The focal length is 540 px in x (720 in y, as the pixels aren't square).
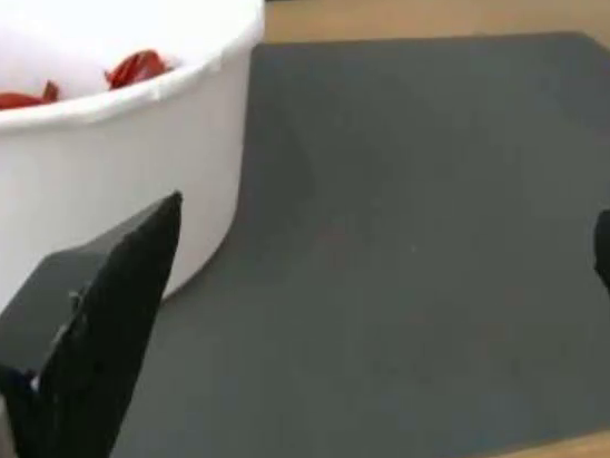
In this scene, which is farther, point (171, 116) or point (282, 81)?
point (282, 81)

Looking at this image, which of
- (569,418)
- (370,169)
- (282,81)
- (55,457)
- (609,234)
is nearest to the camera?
(55,457)

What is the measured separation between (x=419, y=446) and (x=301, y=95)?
0.28 meters

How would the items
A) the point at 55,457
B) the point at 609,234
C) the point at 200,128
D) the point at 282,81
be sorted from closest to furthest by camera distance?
the point at 55,457, the point at 609,234, the point at 200,128, the point at 282,81

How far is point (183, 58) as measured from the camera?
36.2 centimetres

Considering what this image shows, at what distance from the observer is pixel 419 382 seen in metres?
0.23

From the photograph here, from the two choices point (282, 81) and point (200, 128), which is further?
point (282, 81)

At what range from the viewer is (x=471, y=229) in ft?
1.03

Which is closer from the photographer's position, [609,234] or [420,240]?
[609,234]

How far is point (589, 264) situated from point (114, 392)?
0.882 ft

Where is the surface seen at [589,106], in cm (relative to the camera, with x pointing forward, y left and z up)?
(43.6, -24.0, 7.8)

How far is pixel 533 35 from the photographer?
567 mm

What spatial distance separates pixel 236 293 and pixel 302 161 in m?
0.12

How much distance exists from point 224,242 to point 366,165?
113mm

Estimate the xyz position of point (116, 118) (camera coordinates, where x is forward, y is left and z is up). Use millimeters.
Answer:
(219, 74, 33)

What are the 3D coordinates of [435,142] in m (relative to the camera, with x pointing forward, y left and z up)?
(0.392, -0.097, 0.048)

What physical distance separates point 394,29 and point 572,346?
1.283 feet

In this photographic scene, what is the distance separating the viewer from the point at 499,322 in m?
0.26

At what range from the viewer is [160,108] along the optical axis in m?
0.23

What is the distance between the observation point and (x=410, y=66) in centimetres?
50.2

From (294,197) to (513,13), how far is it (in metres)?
0.42

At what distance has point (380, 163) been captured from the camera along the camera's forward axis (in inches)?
14.60

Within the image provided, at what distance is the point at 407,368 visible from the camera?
0.24 m
